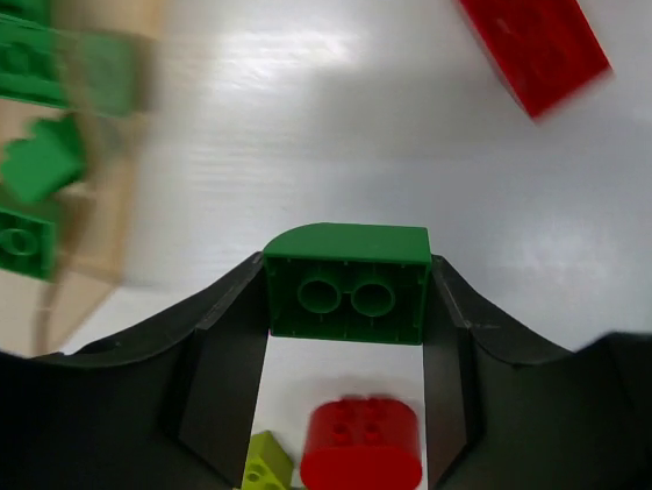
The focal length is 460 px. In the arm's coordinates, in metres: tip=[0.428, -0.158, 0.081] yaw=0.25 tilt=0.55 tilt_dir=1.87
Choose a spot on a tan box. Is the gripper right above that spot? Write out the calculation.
Tan box: pixel (107, 180)
Spot straight below the gripper: (338, 266)
Offset right in the image ~ -0.114 m
Offset up in the image ~ 0.010 m
Image right, in the arm's axes = (cos(yaw), sin(yaw)) = (cos(0.25), sin(0.25)) = (0.969, 0.247)
Image up, in the arm's axes = (-sin(yaw), cos(yaw)) = (-0.247, 0.969)
Move = offset right * image right + offset up * image up = -0.114 * (0.969, 0.247) + 0.010 * (-0.247, 0.969) = (-0.113, -0.018) m
New position = tip + move = (0.428, -0.158) + (-0.113, -0.018) = (0.315, -0.176) m
Distance to move = sqrt((-0.113)**2 + (-0.018)**2) = 0.114 m
Lined up (within 0.02 m)? 0.114 >= 0.02, so no
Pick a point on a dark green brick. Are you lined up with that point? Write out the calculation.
Dark green brick: pixel (346, 282)
Spot straight below the gripper: (338, 266)
Offset right in the image ~ 0.004 m
Offset up in the image ~ 0.004 m
Image right, in the arm's axes = (cos(yaw), sin(yaw)) = (cos(0.25), sin(0.25)) = (0.969, 0.247)
Image up, in the arm's axes = (-sin(yaw), cos(yaw)) = (-0.247, 0.969)
Move = offset right * image right + offset up * image up = 0.004 * (0.969, 0.247) + 0.004 * (-0.247, 0.969) = (0.003, 0.005) m
New position = tip + move = (0.428, -0.158) + (0.003, 0.005) = (0.431, -0.153) m
Distance to move = sqrt(0.003**2 + 0.005**2) = 0.006 m
Lined up (within 0.02 m)? 0.006 < 0.02, so yes
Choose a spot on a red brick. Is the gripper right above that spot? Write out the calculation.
Red brick: pixel (530, 19)
Spot straight below the gripper: (338, 266)
Offset right in the image ~ 0.065 m
Offset up in the image ~ 0.077 m
Image right, in the arm's axes = (cos(yaw), sin(yaw)) = (cos(0.25), sin(0.25)) = (0.969, 0.247)
Image up, in the arm's axes = (-sin(yaw), cos(yaw)) = (-0.247, 0.969)
Move = offset right * image right + offset up * image up = 0.065 * (0.969, 0.247) + 0.077 * (-0.247, 0.969) = (0.044, 0.091) m
New position = tip + move = (0.428, -0.158) + (0.044, 0.091) = (0.472, -0.067) m
Distance to move = sqrt(0.044**2 + 0.091**2) = 0.101 m
Lined up (within 0.02 m)? 0.101 >= 0.02, so no
